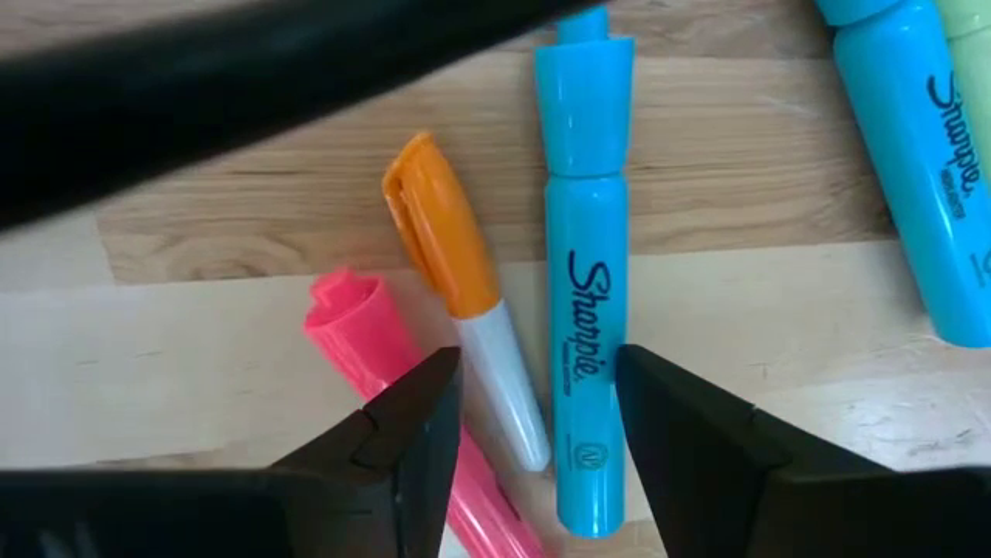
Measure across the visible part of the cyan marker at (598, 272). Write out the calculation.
Actual size: about 1.7 cm
Opposite edges: (548, 272), (627, 272)
Apparent size = 627 - 548 = 79 px
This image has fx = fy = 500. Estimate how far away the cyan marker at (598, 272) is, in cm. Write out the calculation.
Distance from the camera = focal length * actual size / apparent size = 500 * 1.7 / 79 = 10.8 cm
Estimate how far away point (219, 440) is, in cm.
12.1
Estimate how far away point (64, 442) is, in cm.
11.4
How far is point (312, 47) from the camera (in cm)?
9.1
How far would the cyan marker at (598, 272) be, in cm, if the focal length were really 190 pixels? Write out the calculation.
Distance from the camera = focal length * actual size / apparent size = 190 * 1.7 / 79 = 4.1 cm
